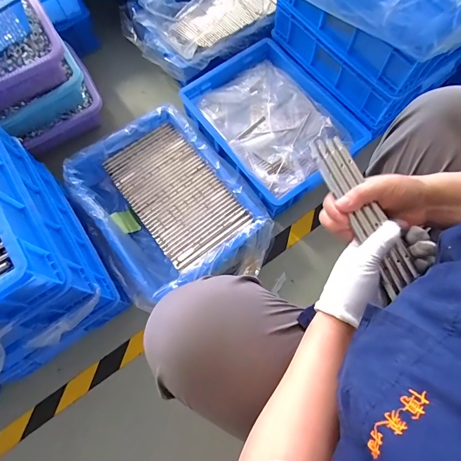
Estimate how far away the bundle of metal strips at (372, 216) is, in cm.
34.3
